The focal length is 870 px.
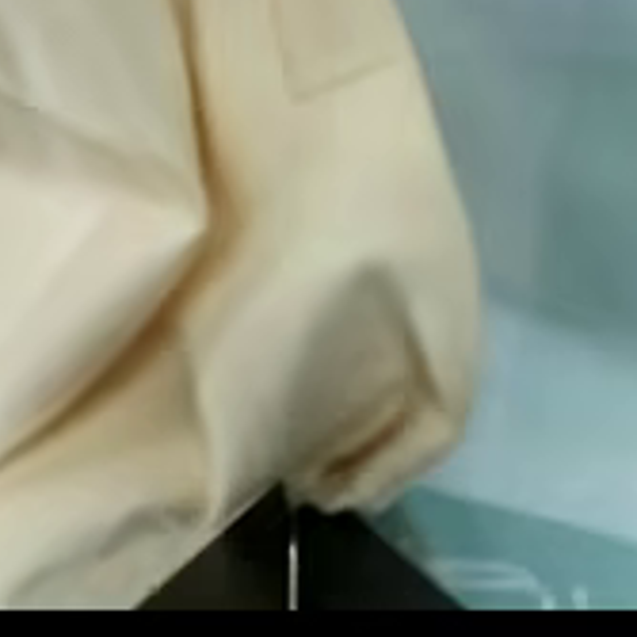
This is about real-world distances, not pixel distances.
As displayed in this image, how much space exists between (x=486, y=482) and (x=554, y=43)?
0.081 metres

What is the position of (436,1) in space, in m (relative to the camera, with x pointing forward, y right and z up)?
(0.124, 0.016, 0.044)

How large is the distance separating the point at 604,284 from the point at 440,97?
0.038 meters

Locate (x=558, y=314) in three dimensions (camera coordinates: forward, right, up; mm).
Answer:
(140, 38, 1)

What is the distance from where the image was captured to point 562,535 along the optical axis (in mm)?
162

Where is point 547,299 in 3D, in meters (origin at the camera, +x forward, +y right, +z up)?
(0.139, 0.036, 0.003)

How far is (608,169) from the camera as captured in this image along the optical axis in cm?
12.5

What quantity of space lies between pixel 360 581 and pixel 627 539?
0.167 feet

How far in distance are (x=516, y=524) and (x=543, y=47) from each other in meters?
0.088

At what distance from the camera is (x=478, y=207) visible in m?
0.137

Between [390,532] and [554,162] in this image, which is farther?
[390,532]

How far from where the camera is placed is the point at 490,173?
0.133 metres

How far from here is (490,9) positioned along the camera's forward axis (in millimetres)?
120

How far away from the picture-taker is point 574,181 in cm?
12.8

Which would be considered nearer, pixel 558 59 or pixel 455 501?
pixel 558 59

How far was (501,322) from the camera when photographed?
14.5cm

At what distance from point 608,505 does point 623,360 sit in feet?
0.100

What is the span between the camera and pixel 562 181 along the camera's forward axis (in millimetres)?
128

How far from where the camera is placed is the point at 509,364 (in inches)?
5.86

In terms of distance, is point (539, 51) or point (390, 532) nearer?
point (539, 51)

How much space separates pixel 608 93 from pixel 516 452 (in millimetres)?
66
